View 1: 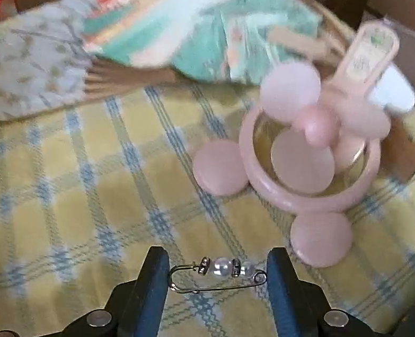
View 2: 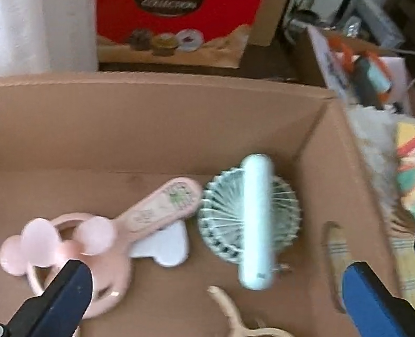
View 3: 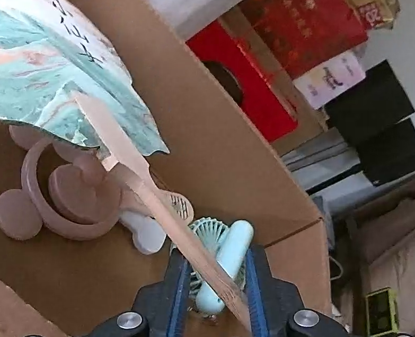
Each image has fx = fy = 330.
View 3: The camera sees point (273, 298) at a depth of 0.08m.
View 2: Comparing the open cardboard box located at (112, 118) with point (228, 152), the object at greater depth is point (228, 152).
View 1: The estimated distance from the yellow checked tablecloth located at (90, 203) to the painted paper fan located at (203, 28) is 0.15m.
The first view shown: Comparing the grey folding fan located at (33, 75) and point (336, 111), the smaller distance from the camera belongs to point (336, 111).
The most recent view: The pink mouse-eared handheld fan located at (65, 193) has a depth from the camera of 0.19m.
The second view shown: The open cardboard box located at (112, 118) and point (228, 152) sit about 0.10m from each other.
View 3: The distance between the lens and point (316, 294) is 0.24m.
